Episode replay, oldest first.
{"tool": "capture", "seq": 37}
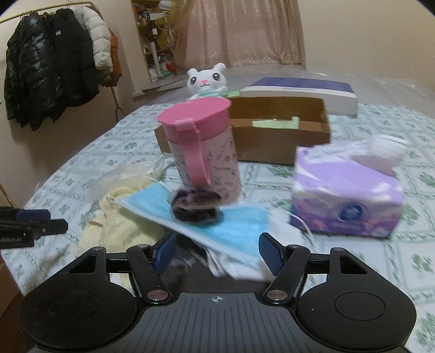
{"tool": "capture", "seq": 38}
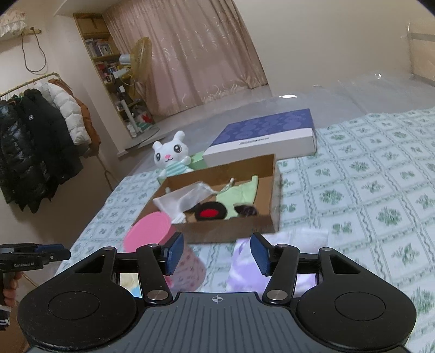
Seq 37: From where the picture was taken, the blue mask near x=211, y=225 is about 0.235 m away.
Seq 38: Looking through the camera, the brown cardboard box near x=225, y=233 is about 0.381 m away.
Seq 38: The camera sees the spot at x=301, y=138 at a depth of 0.508 m.
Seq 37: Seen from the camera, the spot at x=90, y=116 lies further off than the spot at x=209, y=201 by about 1.056 m.
